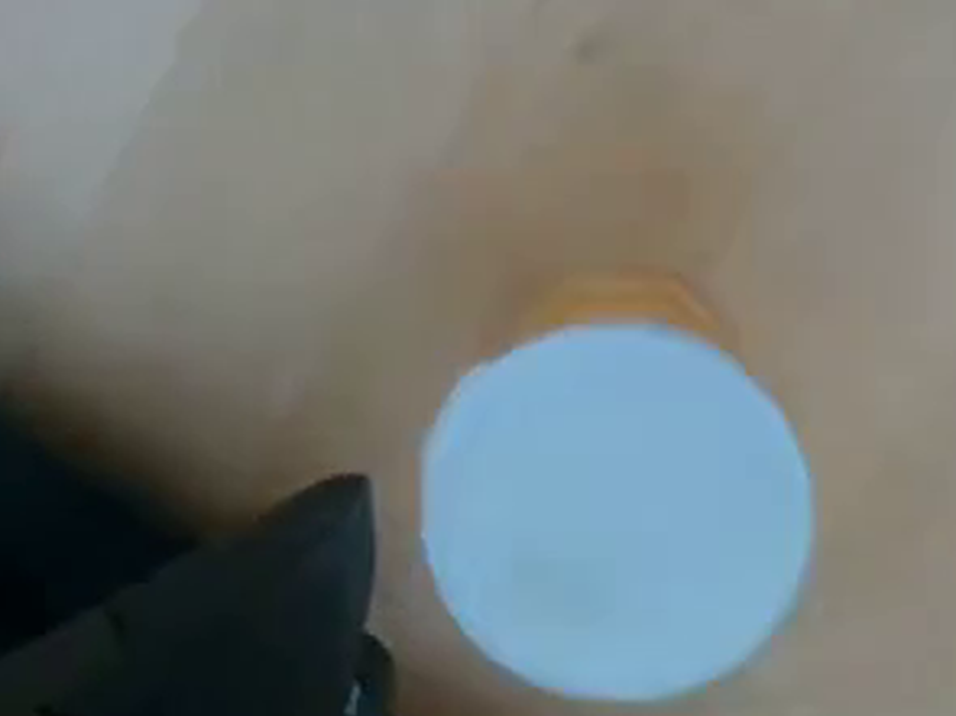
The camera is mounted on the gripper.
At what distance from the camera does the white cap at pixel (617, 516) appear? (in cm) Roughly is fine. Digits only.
12
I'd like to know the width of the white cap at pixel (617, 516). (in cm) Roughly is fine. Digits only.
4
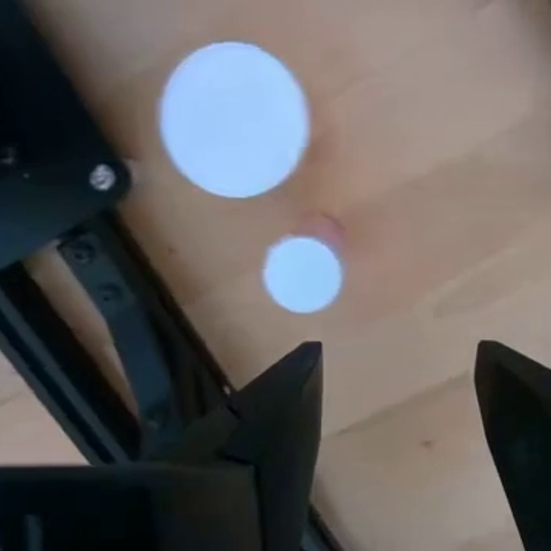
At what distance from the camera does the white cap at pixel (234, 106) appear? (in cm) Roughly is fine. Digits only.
14
